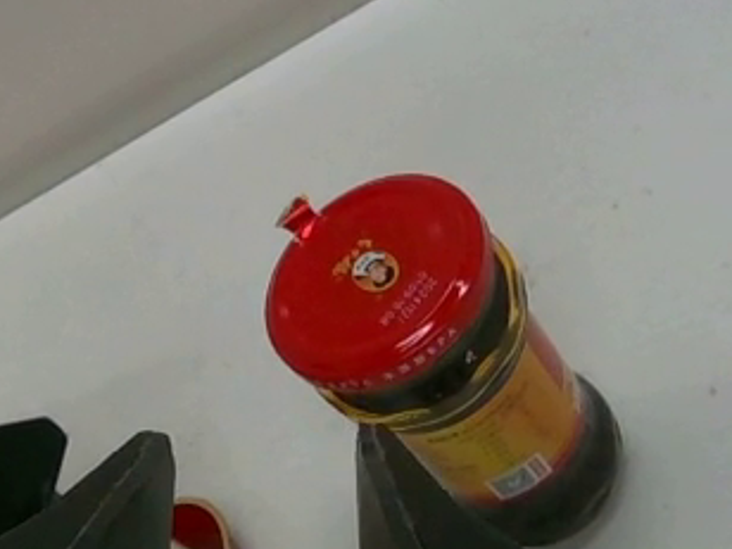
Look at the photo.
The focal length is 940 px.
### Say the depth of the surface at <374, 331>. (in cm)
Approximately 23.7 cm

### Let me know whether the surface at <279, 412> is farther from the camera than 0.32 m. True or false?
True

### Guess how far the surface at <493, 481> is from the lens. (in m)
Approximately 0.286 m

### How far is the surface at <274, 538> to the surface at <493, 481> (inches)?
Approximately 5.2 in

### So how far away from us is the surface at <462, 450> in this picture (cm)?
Approximately 27.0 cm

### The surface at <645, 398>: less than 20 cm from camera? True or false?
False

